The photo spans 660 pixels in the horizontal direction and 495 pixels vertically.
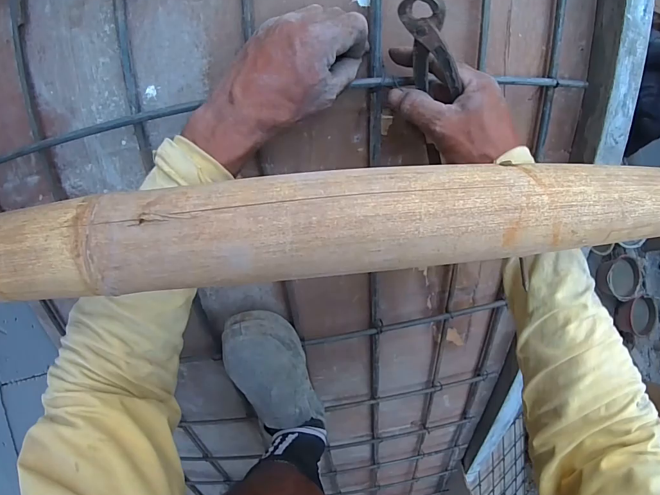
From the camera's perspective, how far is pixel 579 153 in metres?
0.382

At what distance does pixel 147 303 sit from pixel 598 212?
280 millimetres

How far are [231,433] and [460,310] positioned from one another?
0.453m

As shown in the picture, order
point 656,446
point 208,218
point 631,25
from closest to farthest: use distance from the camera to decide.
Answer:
point 208,218, point 656,446, point 631,25

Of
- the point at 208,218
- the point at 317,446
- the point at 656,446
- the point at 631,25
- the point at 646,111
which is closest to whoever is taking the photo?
the point at 208,218

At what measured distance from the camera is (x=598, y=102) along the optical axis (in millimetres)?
326

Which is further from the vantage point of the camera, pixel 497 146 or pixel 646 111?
pixel 646 111

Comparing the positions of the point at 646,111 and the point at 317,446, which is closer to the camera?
the point at 317,446

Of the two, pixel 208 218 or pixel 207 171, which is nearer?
pixel 208 218

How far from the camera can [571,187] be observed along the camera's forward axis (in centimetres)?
17.8

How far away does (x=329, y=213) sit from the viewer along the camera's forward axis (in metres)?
0.164

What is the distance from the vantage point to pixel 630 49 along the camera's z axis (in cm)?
26.8

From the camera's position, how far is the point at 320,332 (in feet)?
1.694

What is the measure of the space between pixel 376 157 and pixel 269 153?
103 mm

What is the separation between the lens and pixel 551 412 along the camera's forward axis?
24.9 centimetres

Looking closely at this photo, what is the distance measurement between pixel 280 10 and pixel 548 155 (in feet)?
1.111

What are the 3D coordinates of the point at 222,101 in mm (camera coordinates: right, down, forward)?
(-77, -99, 253)

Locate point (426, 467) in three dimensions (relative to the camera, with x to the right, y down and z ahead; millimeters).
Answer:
(233, 578, 894)

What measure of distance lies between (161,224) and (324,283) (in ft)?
1.120

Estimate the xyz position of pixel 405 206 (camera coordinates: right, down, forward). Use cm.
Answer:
(3.3, -1.8, 16.8)

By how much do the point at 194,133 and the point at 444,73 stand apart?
0.620 feet

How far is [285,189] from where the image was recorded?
0.167 m

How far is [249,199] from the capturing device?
0.164m
